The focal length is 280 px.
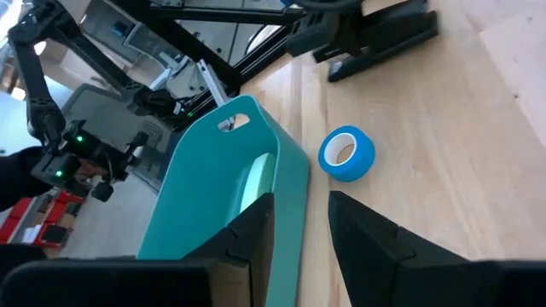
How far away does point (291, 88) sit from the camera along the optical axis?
0.496 meters

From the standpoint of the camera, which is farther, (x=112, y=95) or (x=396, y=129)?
(x=112, y=95)

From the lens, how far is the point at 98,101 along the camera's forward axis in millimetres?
1606

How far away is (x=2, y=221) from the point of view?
2.819 metres

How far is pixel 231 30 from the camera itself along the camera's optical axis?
3713mm

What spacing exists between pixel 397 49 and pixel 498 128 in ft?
0.526

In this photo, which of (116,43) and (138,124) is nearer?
(138,124)

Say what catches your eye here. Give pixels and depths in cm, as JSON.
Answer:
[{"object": "teal bin", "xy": [213, 178], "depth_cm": 44.8}]

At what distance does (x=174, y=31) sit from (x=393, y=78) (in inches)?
16.68

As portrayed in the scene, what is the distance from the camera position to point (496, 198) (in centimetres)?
21.4

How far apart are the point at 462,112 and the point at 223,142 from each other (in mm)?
316

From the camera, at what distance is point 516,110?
0.231 metres

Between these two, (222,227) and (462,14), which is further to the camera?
(222,227)

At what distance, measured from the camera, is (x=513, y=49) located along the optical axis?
0.836 feet

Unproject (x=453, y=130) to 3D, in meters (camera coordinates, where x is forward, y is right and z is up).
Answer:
(0.260, 0.170, 0.024)

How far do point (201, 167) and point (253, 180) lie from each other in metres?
0.103

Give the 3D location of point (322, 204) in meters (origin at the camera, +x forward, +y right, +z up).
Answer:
(0.330, 0.058, -0.058)

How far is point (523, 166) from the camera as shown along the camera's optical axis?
211 mm
